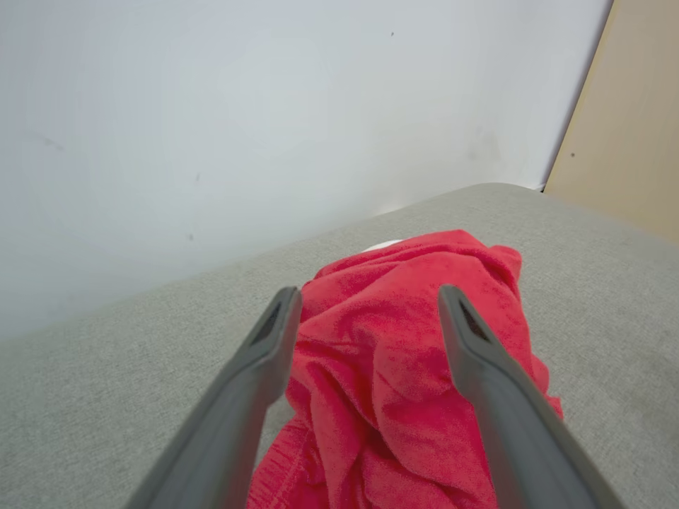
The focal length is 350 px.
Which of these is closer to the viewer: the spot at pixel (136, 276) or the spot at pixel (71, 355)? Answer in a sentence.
The spot at pixel (71, 355) is nearer the lens.
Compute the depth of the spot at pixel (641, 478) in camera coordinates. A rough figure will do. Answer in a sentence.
That's 18 centimetres.
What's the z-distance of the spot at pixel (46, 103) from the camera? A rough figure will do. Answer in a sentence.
It's 38 centimetres away.
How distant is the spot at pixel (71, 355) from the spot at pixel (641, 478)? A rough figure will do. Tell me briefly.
Looks like 37 centimetres.
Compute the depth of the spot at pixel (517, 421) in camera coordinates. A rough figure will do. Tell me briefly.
6 centimetres from the camera.
